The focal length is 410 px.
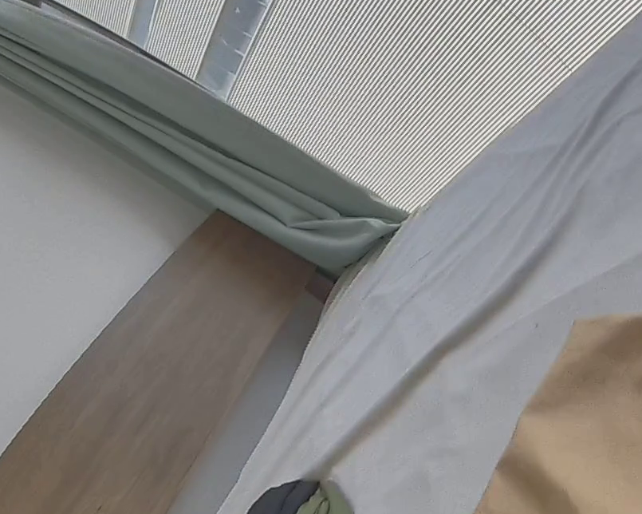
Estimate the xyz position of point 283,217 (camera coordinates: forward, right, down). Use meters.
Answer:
(1.252, -0.110, -0.120)

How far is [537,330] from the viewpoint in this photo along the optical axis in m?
0.377

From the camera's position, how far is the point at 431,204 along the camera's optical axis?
3.531 feet

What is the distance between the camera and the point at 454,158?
1.133m

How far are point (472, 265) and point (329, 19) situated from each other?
78.0 centimetres

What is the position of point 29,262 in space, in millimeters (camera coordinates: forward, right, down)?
(994, -803, -19)

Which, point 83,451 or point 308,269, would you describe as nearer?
point 83,451

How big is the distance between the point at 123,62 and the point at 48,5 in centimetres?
56.3

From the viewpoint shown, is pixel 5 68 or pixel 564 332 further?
pixel 5 68

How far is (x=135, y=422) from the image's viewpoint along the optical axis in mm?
857

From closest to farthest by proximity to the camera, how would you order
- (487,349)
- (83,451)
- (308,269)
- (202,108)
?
(487,349) → (83,451) → (202,108) → (308,269)

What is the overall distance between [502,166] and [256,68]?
73.0 cm

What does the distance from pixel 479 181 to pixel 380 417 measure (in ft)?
1.880

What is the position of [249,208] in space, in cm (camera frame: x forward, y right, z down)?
(126.2, -21.5, -15.0)

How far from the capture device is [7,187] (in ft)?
3.593

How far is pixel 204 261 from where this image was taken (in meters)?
1.236

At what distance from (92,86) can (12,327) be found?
79.9 cm

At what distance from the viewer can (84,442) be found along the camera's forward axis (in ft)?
2.538

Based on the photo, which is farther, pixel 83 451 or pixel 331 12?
pixel 331 12

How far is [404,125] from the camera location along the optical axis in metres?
1.133

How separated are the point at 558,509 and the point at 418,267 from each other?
0.662 m

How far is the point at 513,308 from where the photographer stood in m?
0.441

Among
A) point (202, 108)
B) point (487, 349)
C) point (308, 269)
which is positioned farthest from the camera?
point (308, 269)
